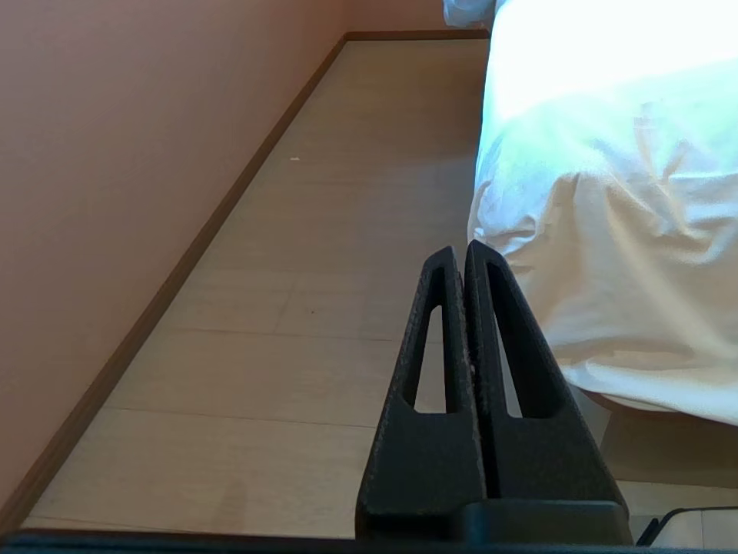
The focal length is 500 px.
* **the spot at pixel [646, 203] depth estimate (inches):** 15.5
* **the spot at pixel [81, 428] vs the spot at pixel [184, 258] closest:** spot at pixel [81, 428]
* **the spot at pixel [374, 109] to the spot at pixel [600, 195] straight line (inches):** 53.5
